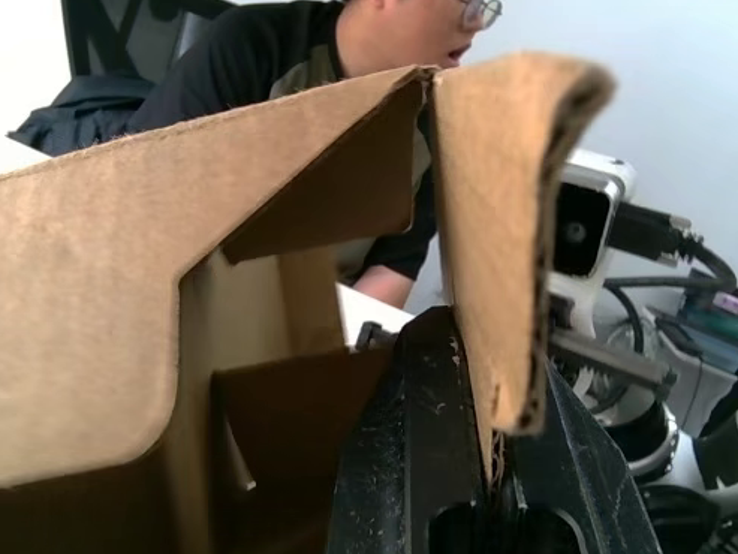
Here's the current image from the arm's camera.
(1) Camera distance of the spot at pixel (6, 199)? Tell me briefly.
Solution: 85 millimeters, roughly.
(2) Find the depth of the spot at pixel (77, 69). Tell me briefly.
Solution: 965 millimeters, roughly.
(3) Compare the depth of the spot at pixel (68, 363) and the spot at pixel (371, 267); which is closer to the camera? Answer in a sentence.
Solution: I'd say the spot at pixel (68, 363).
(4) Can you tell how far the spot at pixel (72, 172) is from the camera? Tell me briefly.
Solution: Looks like 83 millimeters.
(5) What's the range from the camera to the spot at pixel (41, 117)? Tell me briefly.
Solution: 948 millimeters from the camera.
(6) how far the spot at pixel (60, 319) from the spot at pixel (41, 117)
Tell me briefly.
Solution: Close to 1028 millimeters.
